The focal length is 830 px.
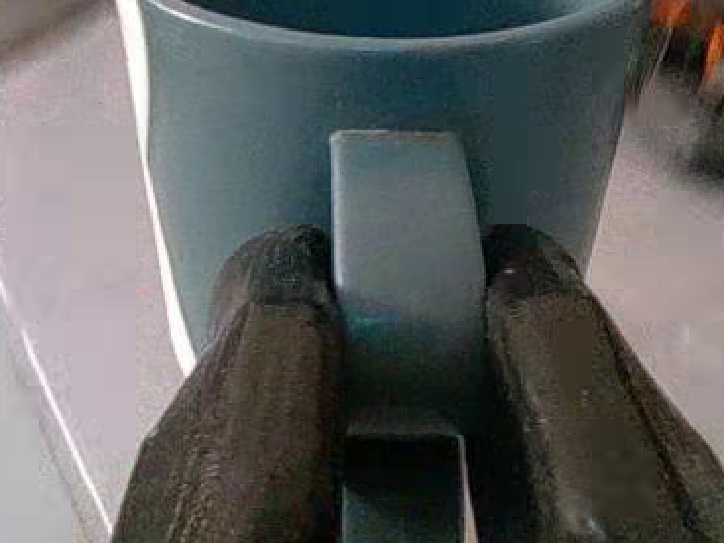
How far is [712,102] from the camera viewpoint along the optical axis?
1.375ft

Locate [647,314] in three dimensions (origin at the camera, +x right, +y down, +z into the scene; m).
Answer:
(0.097, 0.014, 0.286)

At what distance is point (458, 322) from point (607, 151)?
0.189 feet

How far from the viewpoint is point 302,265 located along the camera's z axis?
0.084 m

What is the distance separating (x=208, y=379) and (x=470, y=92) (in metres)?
0.044

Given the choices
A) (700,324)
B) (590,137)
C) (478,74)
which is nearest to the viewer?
(478,74)

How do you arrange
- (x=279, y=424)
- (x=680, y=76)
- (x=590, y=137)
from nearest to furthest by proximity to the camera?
(x=279, y=424) < (x=590, y=137) < (x=680, y=76)

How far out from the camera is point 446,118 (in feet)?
0.302

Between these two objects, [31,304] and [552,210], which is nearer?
[552,210]

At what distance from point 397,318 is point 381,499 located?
22 millimetres

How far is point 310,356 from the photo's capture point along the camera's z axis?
0.069 m

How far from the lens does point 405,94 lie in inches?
3.52

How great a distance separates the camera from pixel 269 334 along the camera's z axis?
70 millimetres

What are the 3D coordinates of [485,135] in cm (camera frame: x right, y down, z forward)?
(1.4, -1.6, 9.6)

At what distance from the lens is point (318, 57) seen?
8.8 cm

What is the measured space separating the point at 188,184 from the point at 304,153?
2.3 centimetres

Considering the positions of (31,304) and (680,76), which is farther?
(680,76)

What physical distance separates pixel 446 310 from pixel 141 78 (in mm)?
57

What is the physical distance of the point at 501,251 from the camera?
0.090m

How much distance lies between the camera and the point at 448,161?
0.293 ft

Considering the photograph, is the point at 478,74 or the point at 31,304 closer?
the point at 478,74

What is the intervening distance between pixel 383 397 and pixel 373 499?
0.63 inches

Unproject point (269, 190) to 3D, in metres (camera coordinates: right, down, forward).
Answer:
(-0.011, -0.010, 0.101)
